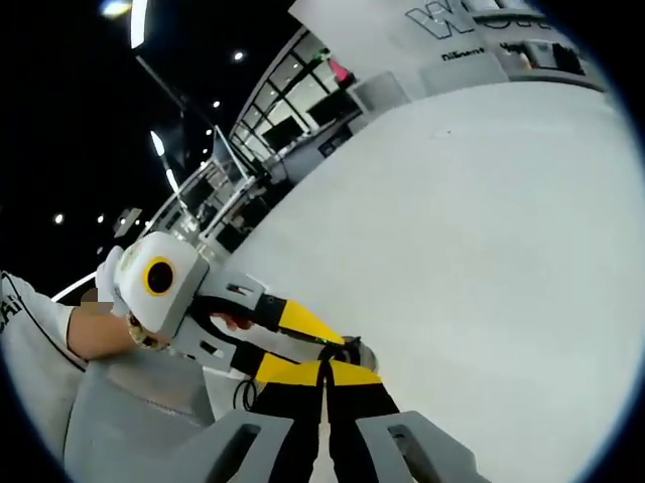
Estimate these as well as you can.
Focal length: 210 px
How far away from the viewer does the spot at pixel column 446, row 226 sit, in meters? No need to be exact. 0.18 meters or so.
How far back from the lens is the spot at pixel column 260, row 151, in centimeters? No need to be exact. The spot at pixel column 260, row 151 sits about 455 centimeters away.
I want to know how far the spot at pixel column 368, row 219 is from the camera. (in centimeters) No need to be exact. Roughly 27 centimeters.
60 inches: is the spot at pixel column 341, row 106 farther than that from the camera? yes
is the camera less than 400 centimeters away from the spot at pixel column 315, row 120 yes
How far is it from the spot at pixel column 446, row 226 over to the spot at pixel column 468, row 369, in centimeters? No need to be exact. Close to 13 centimeters.
